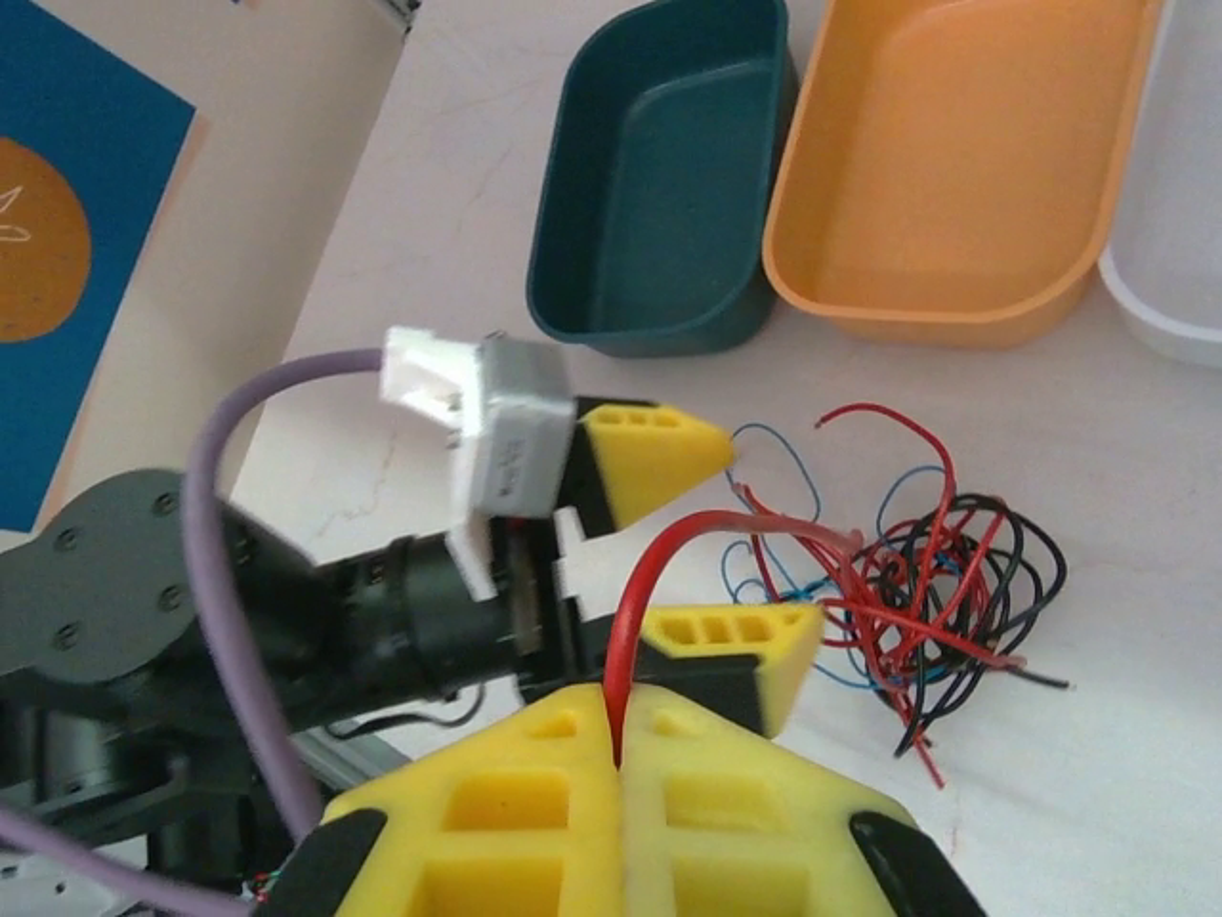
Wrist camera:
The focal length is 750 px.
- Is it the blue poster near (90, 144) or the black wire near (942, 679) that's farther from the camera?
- The blue poster sits farther back.
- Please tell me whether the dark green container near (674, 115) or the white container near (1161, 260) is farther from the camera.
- The dark green container, by depth.
